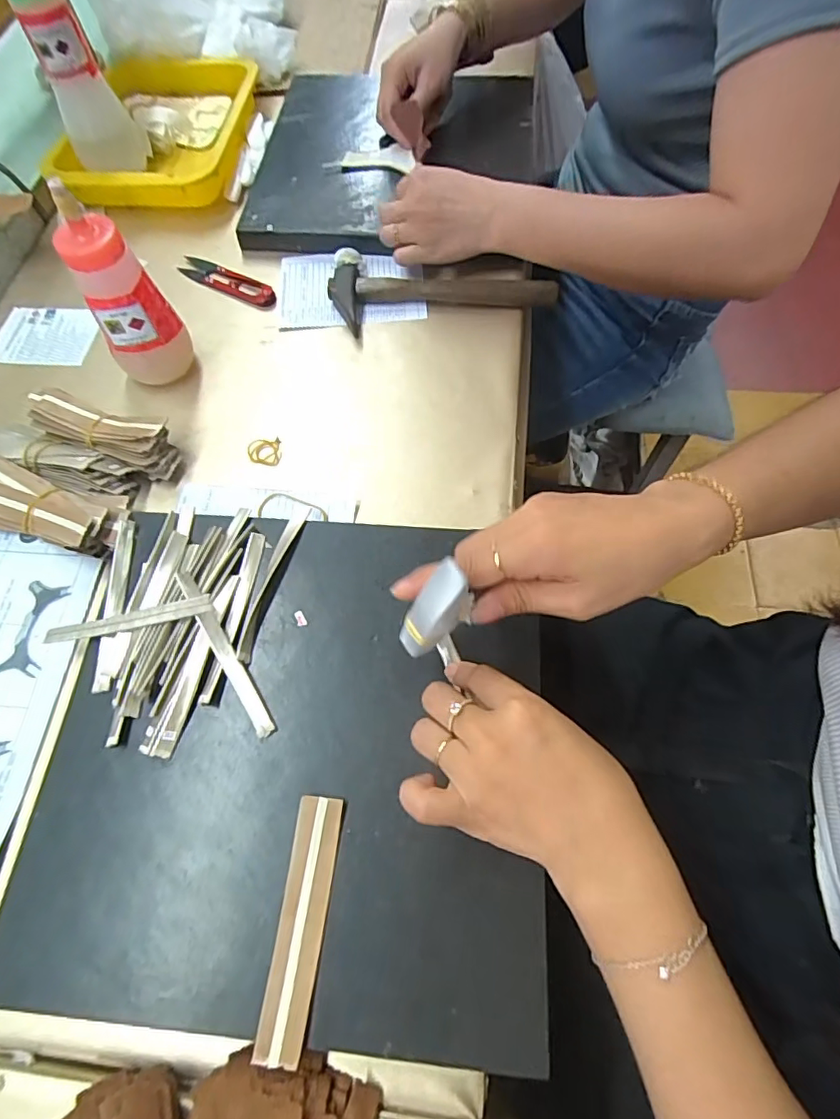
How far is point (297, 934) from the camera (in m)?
0.29
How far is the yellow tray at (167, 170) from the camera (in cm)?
63.6
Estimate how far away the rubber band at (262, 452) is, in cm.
45.6
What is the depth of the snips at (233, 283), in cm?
54.6
